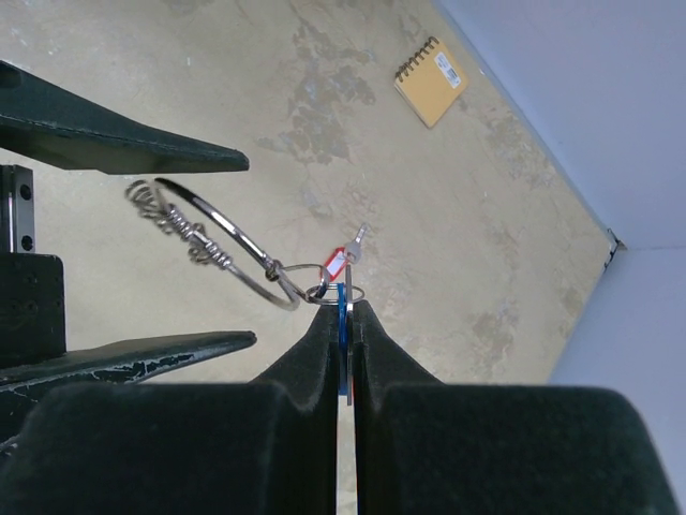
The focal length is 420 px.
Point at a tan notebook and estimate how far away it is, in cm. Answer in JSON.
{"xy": [430, 81], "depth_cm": 57.6}
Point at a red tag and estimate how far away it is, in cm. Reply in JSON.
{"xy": [337, 262], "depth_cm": 51.6}
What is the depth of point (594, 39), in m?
0.542
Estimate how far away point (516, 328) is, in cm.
65.2
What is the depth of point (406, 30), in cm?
57.3
